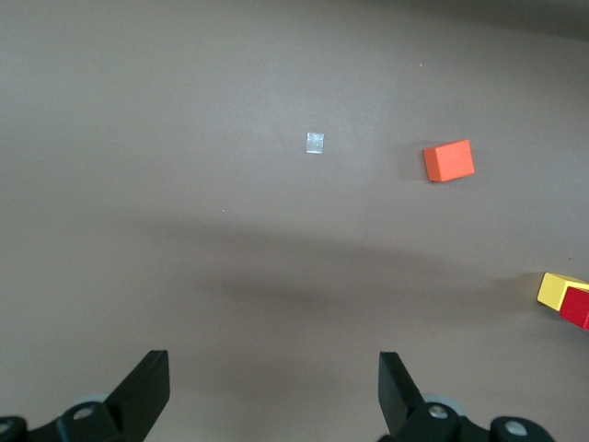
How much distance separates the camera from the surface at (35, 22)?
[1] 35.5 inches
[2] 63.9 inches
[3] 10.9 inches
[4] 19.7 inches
4
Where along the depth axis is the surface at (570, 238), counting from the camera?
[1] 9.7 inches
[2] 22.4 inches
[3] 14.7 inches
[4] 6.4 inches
2
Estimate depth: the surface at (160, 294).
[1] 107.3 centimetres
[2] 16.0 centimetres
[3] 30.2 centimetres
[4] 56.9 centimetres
4
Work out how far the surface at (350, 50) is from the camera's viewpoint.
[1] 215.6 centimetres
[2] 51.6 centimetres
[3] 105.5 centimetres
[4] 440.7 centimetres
2
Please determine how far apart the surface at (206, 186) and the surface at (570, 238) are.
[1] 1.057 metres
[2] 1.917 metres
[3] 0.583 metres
3
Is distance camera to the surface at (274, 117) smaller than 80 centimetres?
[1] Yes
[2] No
1
